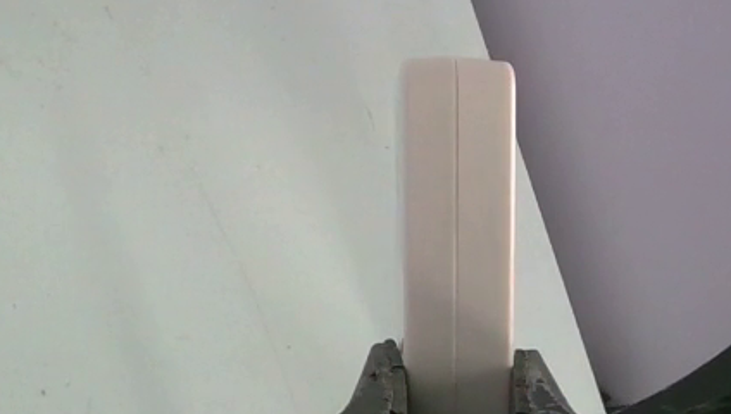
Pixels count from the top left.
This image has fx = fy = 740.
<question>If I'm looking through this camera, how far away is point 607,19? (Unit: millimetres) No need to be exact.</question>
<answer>Point 607,19 lies at roughly 849 millimetres from the camera.</answer>
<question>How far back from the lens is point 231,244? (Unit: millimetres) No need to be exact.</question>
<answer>Point 231,244 appears at a camera distance of 545 millimetres.</answer>
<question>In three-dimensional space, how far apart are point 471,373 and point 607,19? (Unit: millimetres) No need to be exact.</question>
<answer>The segment joining point 471,373 and point 607,19 has a length of 813 millimetres.</answer>
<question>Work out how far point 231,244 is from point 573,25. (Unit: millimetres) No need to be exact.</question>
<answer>The straight-line distance between point 231,244 and point 573,25 is 535 millimetres.</answer>
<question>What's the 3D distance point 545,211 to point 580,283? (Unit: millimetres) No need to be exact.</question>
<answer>The estimated distance from point 580,283 to point 545,211 is 102 millimetres.</answer>
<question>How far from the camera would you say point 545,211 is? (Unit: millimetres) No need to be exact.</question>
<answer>The estimated depth of point 545,211 from the camera is 923 millimetres.</answer>
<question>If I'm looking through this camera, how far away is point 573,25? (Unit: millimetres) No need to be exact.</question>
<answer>As far as I can tell, point 573,25 is 878 millimetres from the camera.</answer>
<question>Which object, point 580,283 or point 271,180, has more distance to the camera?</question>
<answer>Ranking point 580,283 and point 271,180 by depth, the farther comes out as point 580,283.</answer>
